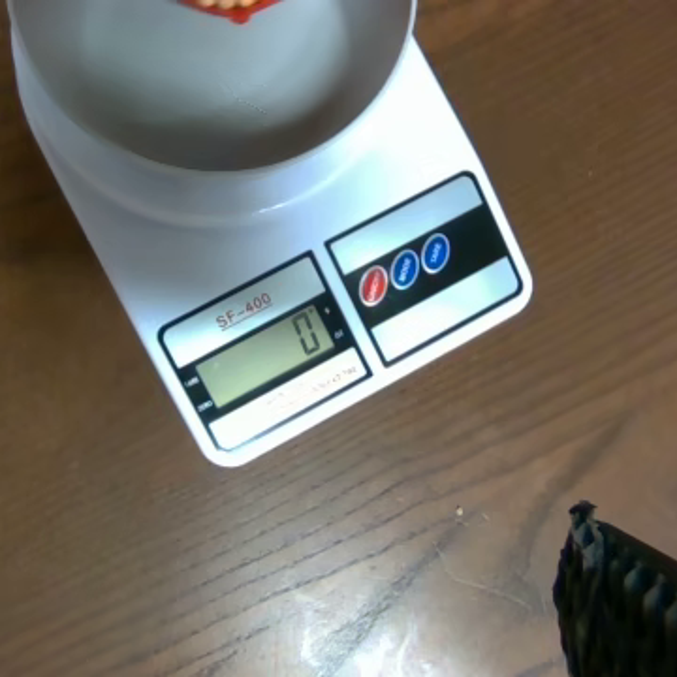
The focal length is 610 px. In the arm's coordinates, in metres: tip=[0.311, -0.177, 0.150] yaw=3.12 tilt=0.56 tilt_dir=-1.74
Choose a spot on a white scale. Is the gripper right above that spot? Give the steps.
White scale: at (307, 275)
Spot straight below the gripper: (233, 460)
Offset right in the picture ≈ 0.026 m
Offset up in the picture ≈ 0.072 m
Picture right, in the arm's axes = (cos(yaw), sin(yaw)) = (cos(3.12), sin(3.12)) = (-1.000, 0.022)
Picture up, in the arm's axes = (-sin(yaw), cos(yaw)) = (-0.022, -1.000)
Move = offset right · picture right + offset up · picture up = 0.026 · (-1.000, 0.022) + 0.072 · (-0.022, -1.000) = (-0.028, -0.071) m
New position = tip + move = (0.311, -0.177) + (-0.028, -0.071) = (0.283, -0.248) m
Distance to move = √((-0.028)² + (-0.071)²) = 0.076 m
Lined up (within 0.02 m)? 0.076 ≥ 0.02, so no
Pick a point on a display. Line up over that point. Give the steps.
Display: at (294, 341)
Spot straight below the gripper: (233, 460)
Offset right in the picture ≈ 0.022 m
Offset up in the picture ≈ 0.046 m
Picture right, in the arm's axes = (cos(yaw), sin(yaw)) = (cos(3.12), sin(3.12)) = (-1.000, 0.022)
Picture up, in the arm's axes = (-sin(yaw), cos(yaw)) = (-0.022, -1.000)
Move = offset right · picture right + offset up · picture up = 0.022 · (-1.000, 0.022) + 0.046 · (-0.022, -1.000) = (-0.023, -0.046) m
New position = tip + move = (0.311, -0.177) + (-0.023, -0.046) = (0.288, -0.223) m
Distance to move = √((-0.023)² + (-0.046)²) = 0.051 m
Lined up already (within 0.02 m)? 0.051 ≥ 0.02, so no
